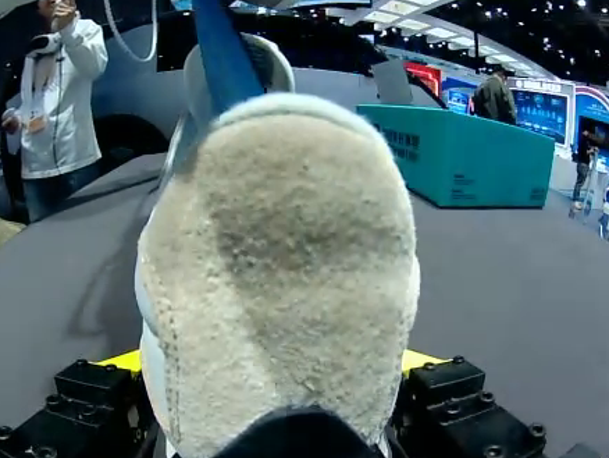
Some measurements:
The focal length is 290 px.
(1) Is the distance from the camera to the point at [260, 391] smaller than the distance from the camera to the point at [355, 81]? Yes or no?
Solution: yes
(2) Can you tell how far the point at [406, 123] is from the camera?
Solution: 0.46 m
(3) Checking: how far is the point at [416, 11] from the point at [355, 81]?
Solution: 3.56 m
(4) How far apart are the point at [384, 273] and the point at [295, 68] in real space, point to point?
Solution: 2.63 m
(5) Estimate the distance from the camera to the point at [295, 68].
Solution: 2.29 m
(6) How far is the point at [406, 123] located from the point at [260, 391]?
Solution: 0.50 m
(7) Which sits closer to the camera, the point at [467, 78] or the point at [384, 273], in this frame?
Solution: the point at [384, 273]
